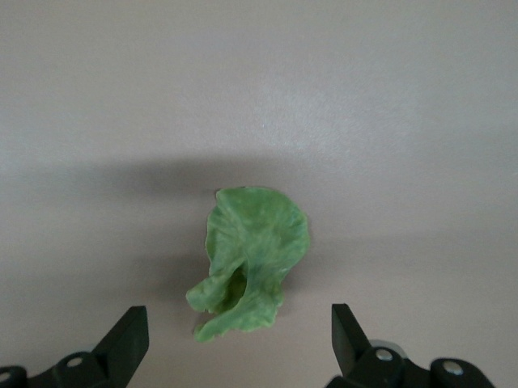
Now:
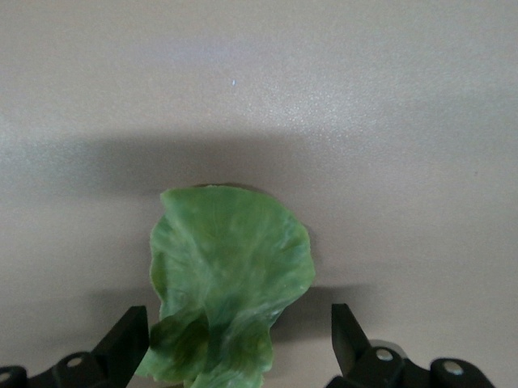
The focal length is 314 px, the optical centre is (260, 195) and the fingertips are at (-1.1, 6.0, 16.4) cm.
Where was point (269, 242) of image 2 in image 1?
[282, 221]
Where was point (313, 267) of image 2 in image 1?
[309, 238]
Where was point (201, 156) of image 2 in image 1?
[241, 169]
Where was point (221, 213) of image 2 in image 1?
[254, 203]
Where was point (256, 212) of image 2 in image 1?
[275, 203]
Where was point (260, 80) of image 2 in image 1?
[279, 125]
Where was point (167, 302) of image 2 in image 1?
[214, 263]
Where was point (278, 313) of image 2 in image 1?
[287, 270]
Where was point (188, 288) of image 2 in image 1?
[230, 251]
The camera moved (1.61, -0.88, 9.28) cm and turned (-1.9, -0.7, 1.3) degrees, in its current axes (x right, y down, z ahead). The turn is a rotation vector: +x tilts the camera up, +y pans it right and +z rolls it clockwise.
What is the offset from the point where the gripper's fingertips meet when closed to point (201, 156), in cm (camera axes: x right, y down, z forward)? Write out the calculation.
Same point in image 1: (241, 169)
Lens distortion: small
Without the rotation = (241, 169) rotated by (1.9, 0.7, -1.3) degrees = (244, 159)
Disparity in x = 244 − 201 = 43 px
Pixels from centre = 244 − 260 = -16 px
Depth = (focal length × move right − pixels from centre × move ahead) / disparity = (314 × 1.61 − (-16) × 9.28) / 43 = (505.54 − (-148.48)) / 43 = 654.02 / 43 = 15.2 cm
Right of the camera = (x − centre x) × depth / focal length = (201 − 260) × 15.2 / 314 = -2.9 cm
Down from the camera = (y − centre y) × depth / focal length = (156 − 195) × 15.2 / 314 = -1.9 cm
Offset = (right, down, depth) − fingertips = (-2.9, -1.9, 15.2) − (-1.1, 6.0, 16.4) = (-1.8, -7.9, -1.2) cm
Would closing now pinch that exact spot? no
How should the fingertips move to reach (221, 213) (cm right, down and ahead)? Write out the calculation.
Same point in image 1: (254, 203)
Lens distortion: small
Without the rotation = (254, 203) rotated by (1.9, 0.7, -1.3) degrees = (258, 193)
Disparity in x = 258 − 221 = 37 px
Pixels from centre = 258 − 260 = -2 px
Depth = (focal length × move right − pixels from centre × move ahead) / disparity = (314 × 1.61 − (-2) × 9.28) / 37 = (505.54 − (-18.56)) / 37 = 524.1 / 37 = 14.2 cm
Right of the camera = (x − centre x) × depth / focal length = (221 − 260) × 14.2 / 314 = -1.8 cm
Down from the camera = (y − centre y) × depth / focal length = (213 − 195) × 14.2 / 314 = 0.8 cm
Offset = (right, down, depth) − fingertips = (-1.8, 0.8, 14.2) − (-1.1, 6.0, 16.4) = (-0.7, -5.2, -2.2) cm
Would closing now pinch that exact spot? no
